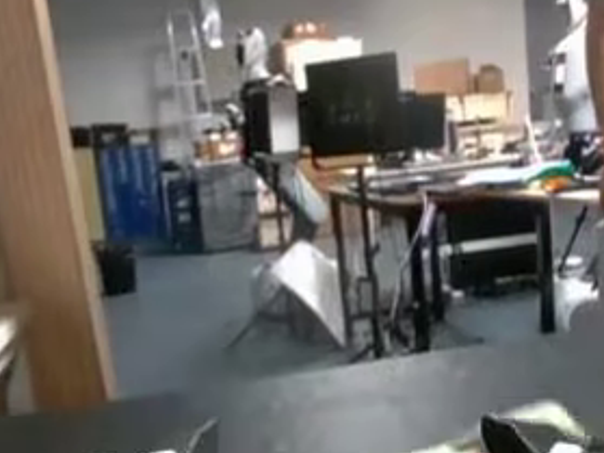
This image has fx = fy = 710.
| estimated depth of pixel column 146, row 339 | 399.8 centimeters |
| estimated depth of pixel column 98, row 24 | 767.5 centimeters |
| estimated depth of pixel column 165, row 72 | 778.3 centimeters |
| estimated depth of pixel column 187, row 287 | 529.2 centimeters |
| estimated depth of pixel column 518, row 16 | 754.2 centimeters |
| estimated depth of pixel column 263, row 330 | 391.4 centimeters |
